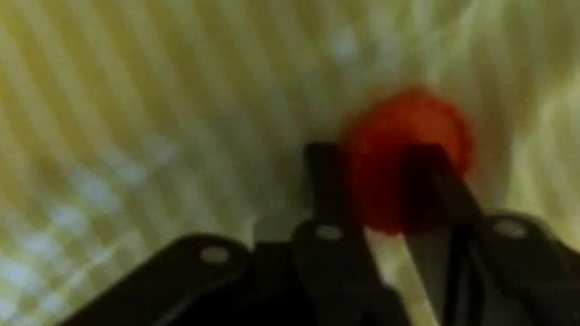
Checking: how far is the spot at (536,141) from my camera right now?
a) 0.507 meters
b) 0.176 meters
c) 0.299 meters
b)
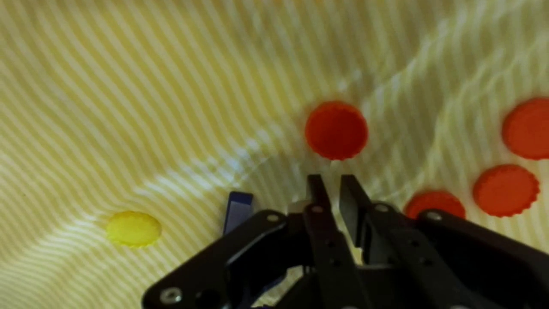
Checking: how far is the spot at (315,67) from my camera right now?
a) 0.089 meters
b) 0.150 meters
b)
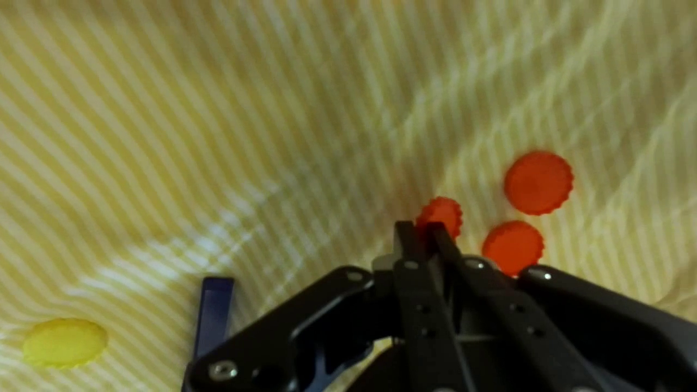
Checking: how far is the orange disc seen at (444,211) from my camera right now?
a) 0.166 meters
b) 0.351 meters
a)
